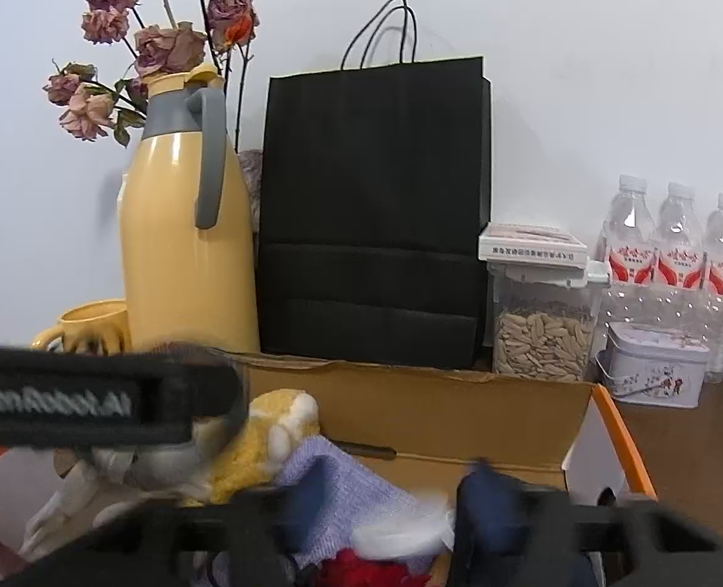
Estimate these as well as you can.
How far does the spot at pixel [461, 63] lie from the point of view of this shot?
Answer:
40.1 cm
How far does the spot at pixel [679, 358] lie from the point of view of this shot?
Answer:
36.4 cm
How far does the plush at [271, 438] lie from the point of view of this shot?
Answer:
24.1 cm
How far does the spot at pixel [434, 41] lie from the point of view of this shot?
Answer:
51.5 cm
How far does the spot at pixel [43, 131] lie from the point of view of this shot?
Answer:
80.0 cm
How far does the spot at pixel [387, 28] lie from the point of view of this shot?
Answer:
52.9 cm
